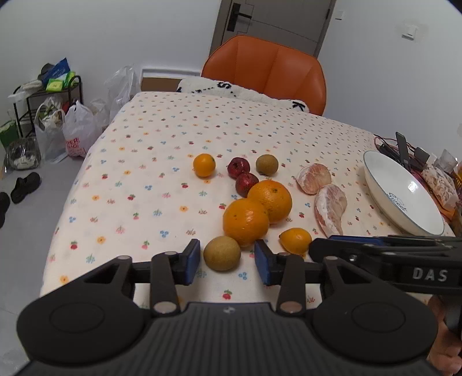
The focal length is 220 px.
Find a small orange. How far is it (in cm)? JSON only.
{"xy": [204, 165], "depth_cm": 22.5}
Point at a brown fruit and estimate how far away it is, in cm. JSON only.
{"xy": [267, 164], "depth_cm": 25.4}
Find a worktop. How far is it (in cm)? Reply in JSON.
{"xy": [162, 139], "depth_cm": 27.6}
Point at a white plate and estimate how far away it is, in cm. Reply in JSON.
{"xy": [384, 176], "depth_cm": 33.3}
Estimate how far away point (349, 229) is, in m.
0.226
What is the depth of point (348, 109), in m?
1.229
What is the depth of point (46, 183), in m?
1.025
